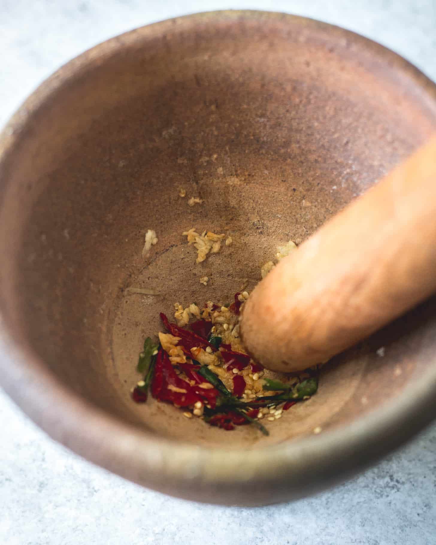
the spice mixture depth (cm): 26.9
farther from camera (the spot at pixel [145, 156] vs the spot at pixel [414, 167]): spot at pixel [145, 156]
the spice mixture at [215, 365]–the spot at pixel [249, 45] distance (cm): 10.0
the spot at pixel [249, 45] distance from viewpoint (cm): 24.3
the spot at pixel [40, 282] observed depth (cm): 22.5
